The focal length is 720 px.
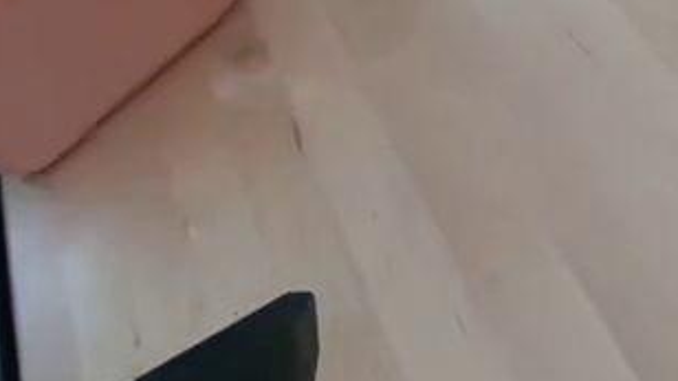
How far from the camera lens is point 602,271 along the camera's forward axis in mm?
305

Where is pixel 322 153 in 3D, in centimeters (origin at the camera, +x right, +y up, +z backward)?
(-0.8, 2.1, -41.8)

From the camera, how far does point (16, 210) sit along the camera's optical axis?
53.8 cm

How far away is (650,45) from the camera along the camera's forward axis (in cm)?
33.9

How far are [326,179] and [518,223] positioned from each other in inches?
4.68

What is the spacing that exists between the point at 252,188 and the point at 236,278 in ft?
0.183

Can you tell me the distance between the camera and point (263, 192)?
428mm

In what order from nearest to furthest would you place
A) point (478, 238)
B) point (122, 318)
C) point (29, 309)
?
point (478, 238)
point (122, 318)
point (29, 309)

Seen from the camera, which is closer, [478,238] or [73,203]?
[478,238]

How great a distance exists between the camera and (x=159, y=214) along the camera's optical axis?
464 mm

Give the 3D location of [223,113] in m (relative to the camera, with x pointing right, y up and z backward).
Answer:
(-0.071, 0.049, -0.473)

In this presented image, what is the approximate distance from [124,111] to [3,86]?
0.081 meters

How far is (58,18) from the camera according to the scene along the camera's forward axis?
1.453 ft

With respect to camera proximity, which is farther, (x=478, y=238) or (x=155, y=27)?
(x=155, y=27)

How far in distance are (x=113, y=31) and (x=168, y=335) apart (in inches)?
7.49

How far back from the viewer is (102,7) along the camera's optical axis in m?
0.449

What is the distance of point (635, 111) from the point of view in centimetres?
32.9

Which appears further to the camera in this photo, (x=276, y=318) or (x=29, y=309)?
(x=29, y=309)

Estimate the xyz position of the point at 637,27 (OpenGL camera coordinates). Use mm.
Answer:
(152, 83, -347)

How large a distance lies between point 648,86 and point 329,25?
208 mm

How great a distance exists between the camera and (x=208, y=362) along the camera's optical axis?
0.086m

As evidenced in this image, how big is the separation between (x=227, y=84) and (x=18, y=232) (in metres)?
0.183

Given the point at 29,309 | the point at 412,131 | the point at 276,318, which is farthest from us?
the point at 29,309
